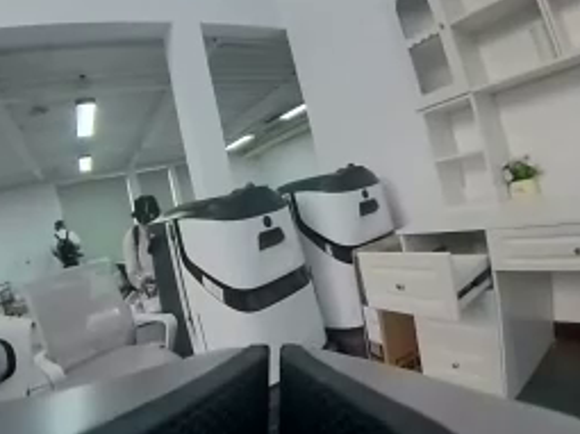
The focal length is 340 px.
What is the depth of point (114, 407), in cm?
6.2
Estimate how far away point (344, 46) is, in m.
2.237
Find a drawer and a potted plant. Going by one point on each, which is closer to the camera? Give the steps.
Drawer: pixel (406, 285), depth ≈ 107.0 cm
Potted plant: pixel (522, 176), depth ≈ 132.8 cm
Compare the depths: 107.0 < 132.8
Closer: drawer
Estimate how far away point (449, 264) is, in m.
0.929
